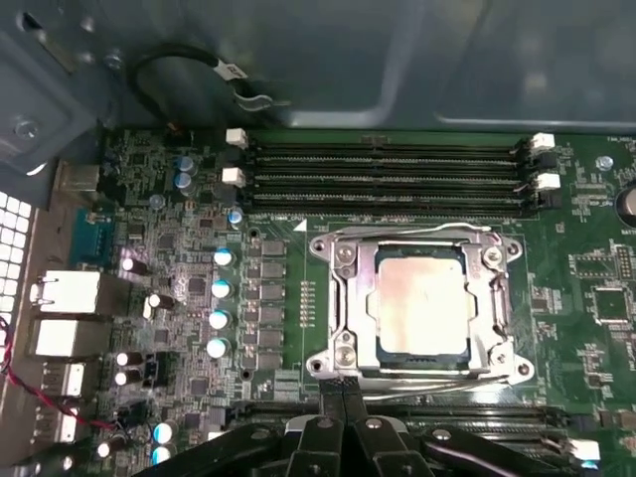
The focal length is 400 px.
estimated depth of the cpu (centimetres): 18
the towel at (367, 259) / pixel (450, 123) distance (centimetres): not in frame
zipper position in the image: no zipper in view
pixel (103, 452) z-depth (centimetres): 16
